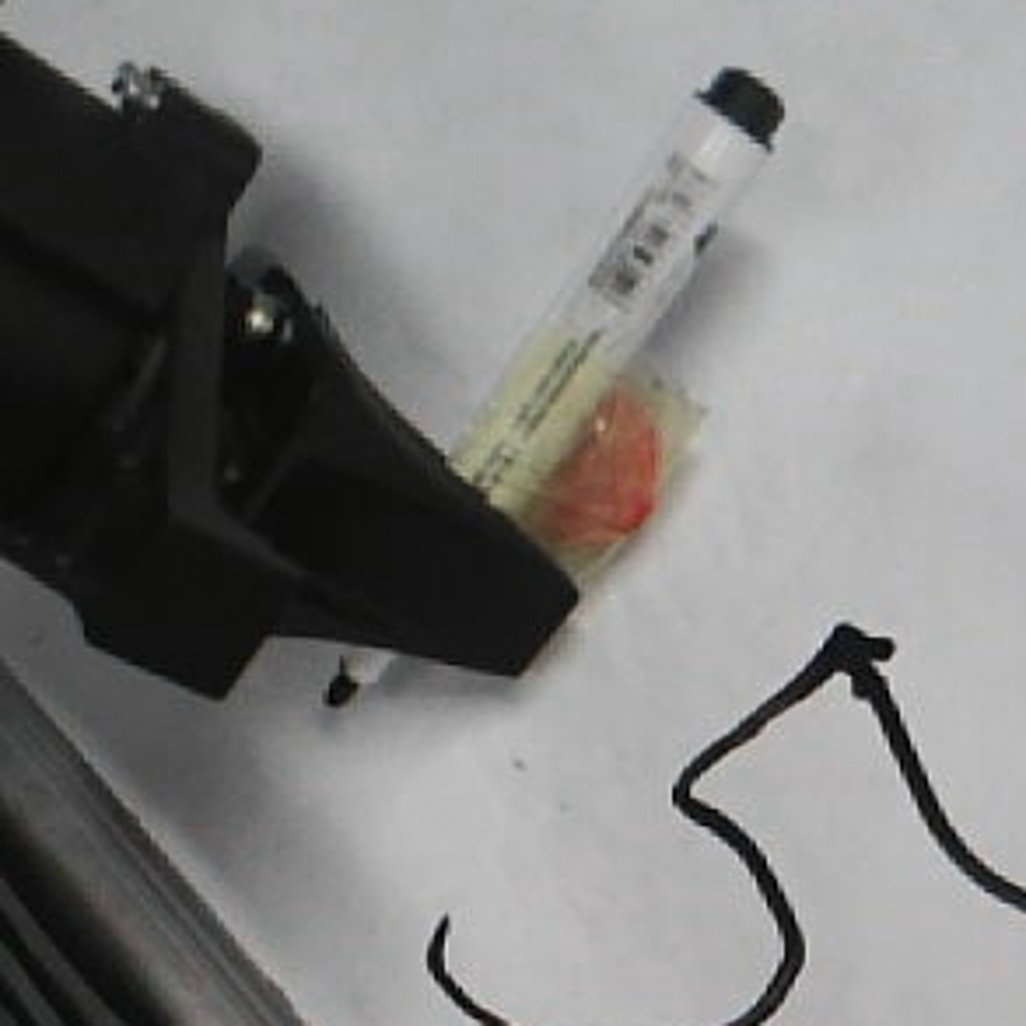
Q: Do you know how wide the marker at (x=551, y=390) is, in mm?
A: 17 mm
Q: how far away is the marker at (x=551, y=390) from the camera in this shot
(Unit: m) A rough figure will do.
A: 0.30 m
